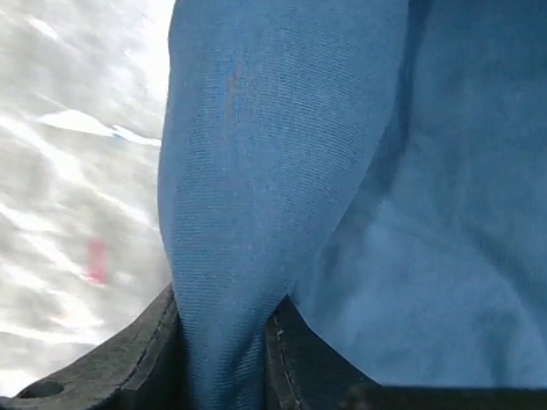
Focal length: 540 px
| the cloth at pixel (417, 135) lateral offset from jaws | right: 0.061 m |
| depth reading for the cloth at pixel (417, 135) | 0.173 m |
